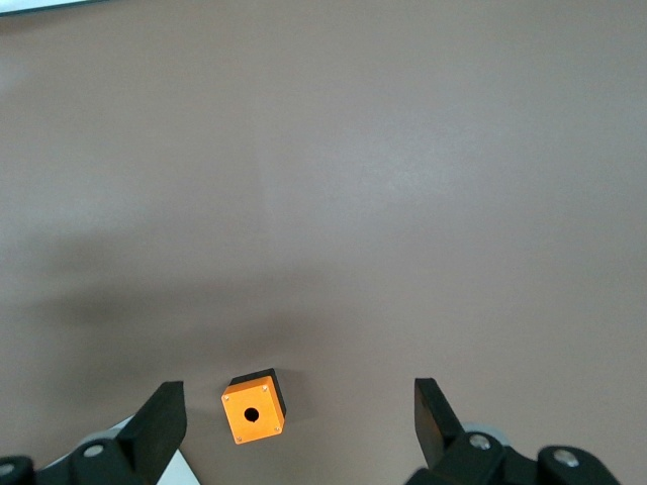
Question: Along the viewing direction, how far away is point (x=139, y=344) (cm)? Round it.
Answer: 63cm

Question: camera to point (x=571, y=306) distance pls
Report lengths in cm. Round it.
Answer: 61cm

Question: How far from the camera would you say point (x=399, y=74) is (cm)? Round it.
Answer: 59cm

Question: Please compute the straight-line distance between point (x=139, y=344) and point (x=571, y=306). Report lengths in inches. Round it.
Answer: 27in

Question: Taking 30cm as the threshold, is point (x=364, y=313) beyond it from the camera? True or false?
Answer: True

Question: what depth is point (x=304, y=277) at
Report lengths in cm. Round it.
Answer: 62cm

